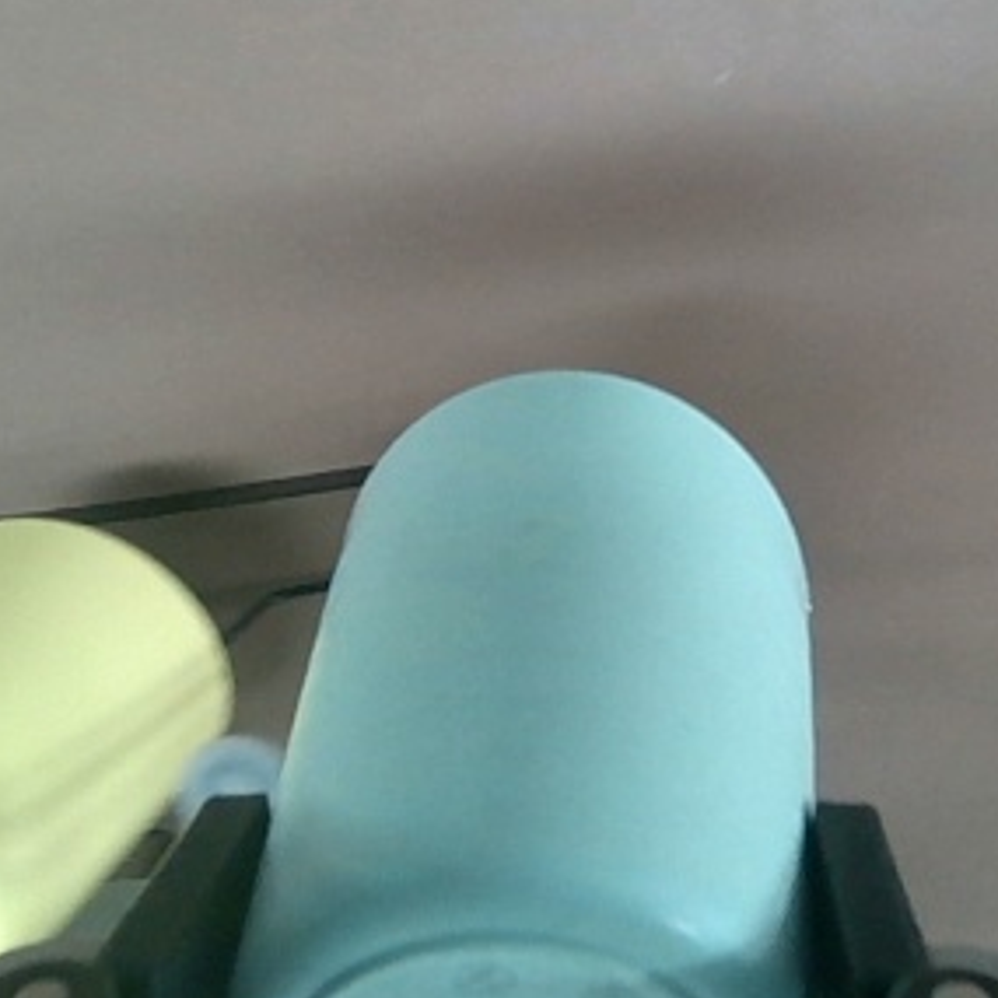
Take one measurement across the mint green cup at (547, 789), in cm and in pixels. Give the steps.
True span ~ 5.5 cm
Endpoints: (278, 789), (810, 789)
Span in the image = 810 - 278 = 532 px
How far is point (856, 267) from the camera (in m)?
0.353
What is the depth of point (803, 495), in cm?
37.0
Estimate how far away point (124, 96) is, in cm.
35.2
